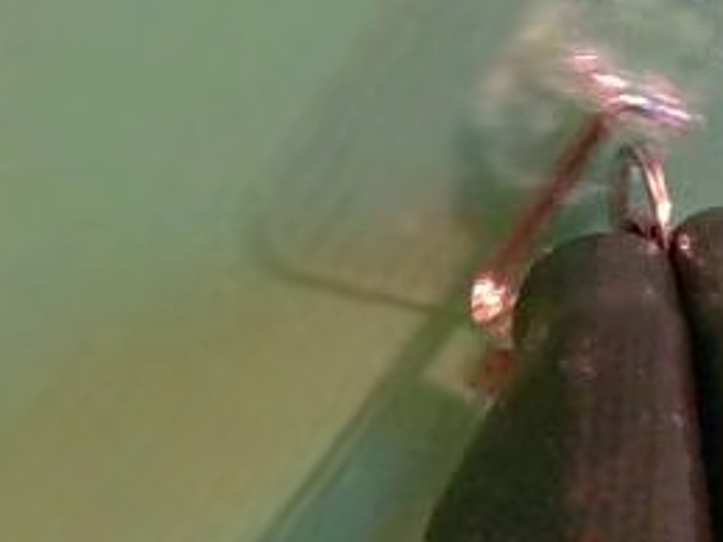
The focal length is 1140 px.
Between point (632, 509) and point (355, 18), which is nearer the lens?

point (632, 509)

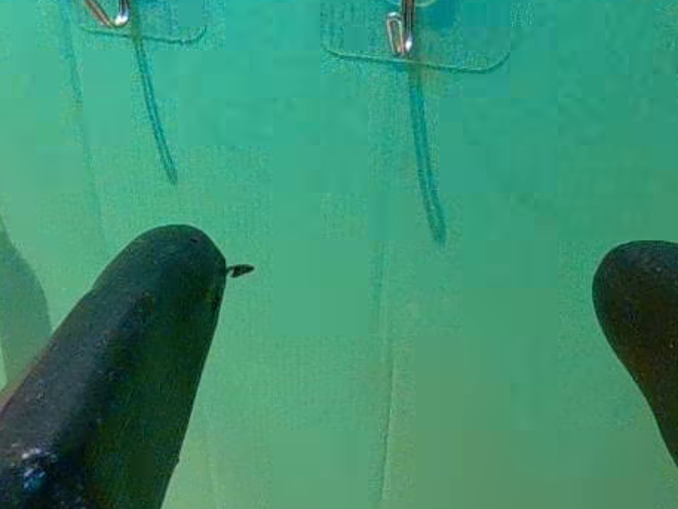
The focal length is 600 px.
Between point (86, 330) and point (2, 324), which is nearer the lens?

point (86, 330)

